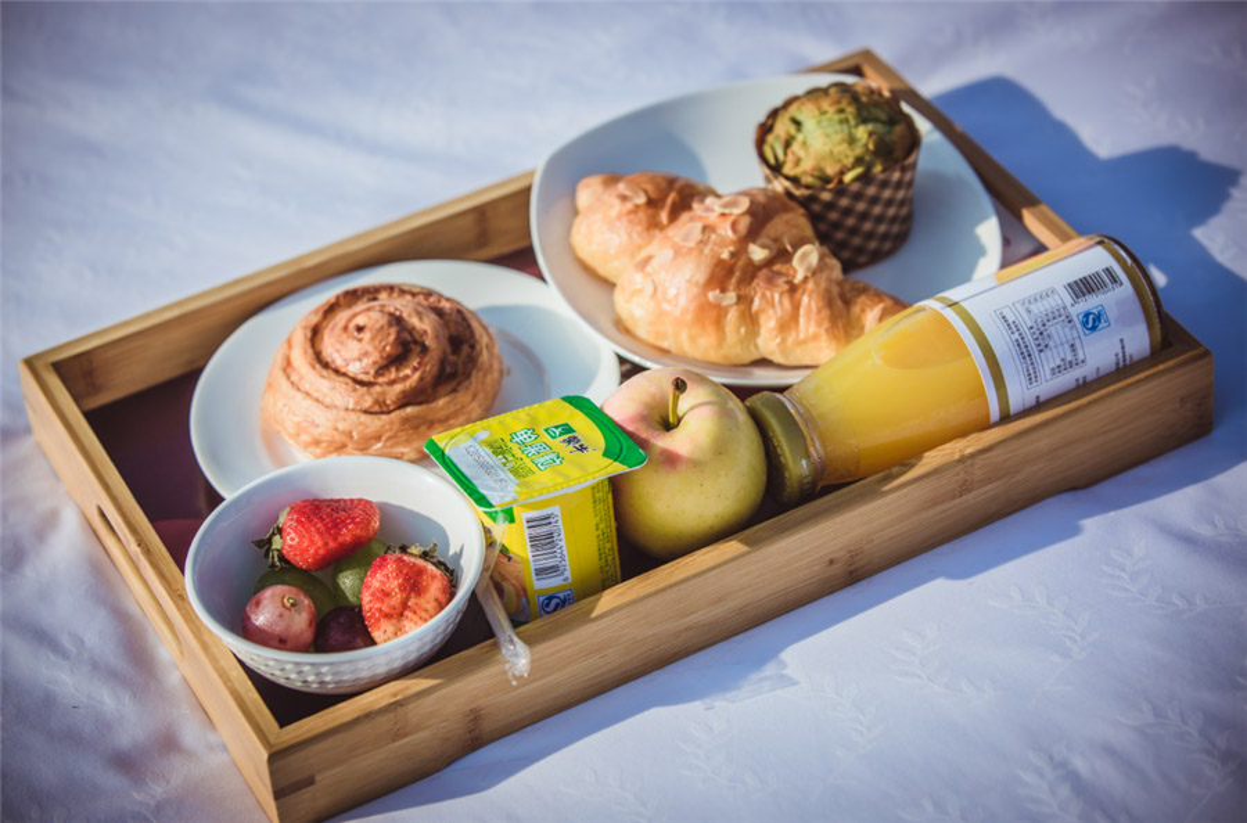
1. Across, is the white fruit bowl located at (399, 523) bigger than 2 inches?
Yep
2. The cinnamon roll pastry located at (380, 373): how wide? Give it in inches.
4.3
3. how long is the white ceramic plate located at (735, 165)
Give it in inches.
9.3
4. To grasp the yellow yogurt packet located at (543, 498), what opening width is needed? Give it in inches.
2.7
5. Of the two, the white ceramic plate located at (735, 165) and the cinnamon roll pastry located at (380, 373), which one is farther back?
white ceramic plate
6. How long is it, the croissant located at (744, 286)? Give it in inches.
5.5
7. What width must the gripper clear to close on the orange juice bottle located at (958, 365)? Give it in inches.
2.3
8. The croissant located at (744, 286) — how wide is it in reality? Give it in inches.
3.2
